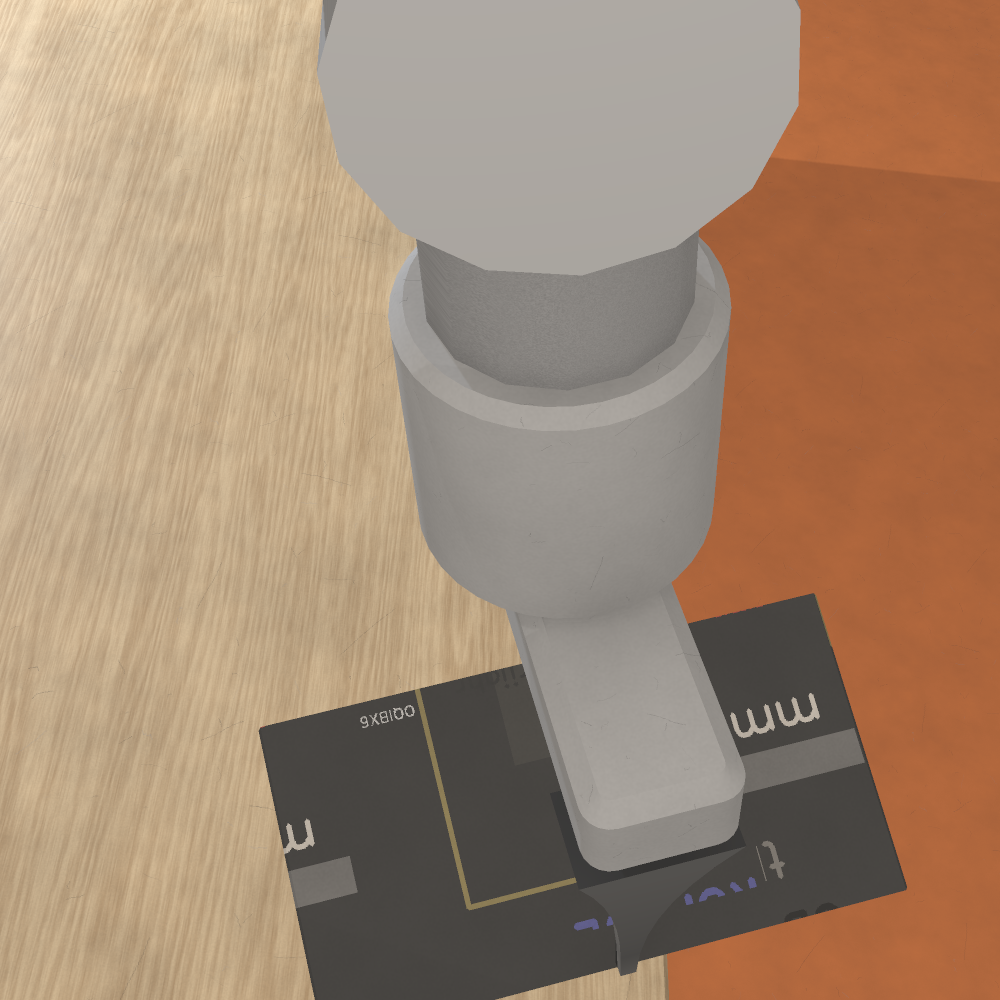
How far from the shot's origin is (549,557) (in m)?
0.301

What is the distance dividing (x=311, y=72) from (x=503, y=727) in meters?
0.658

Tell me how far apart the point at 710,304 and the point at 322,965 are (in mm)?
232

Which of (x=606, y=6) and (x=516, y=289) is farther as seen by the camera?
(x=516, y=289)

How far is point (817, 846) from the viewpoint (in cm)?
43.7

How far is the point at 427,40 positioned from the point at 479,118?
0.014m

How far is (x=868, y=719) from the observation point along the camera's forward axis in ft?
4.844

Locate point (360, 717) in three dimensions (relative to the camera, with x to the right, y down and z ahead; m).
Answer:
(-0.040, 0.062, 0.442)

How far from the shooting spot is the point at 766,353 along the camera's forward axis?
1815 millimetres

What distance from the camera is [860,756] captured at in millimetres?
445

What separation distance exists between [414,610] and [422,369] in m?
0.439

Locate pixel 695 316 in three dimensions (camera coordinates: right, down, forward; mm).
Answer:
(36, -34, 283)

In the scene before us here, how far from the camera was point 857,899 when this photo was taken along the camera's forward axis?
1.424 ft

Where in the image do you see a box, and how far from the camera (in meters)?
(479, 844), 0.433 meters

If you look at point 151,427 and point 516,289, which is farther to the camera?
point 151,427

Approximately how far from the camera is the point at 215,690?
67.0 centimetres

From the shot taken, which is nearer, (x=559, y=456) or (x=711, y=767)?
(x=559, y=456)

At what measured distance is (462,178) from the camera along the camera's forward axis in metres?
0.221
